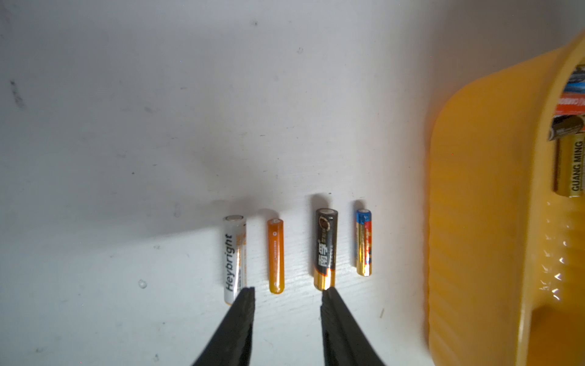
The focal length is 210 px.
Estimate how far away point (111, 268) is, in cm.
11.7
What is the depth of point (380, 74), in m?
0.13
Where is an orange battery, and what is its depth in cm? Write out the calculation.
Position in the image: (275, 254)
Edge pixels: (275, 218), (276, 294)
Apparent span = √((276 − 275)² + (294 − 218)²) = 76 px
Real span ≈ 4.5 cm
Depth = focal length × real span / apparent span = 210 × 4.5 / 76 = 12.4 cm
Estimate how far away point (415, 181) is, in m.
0.15
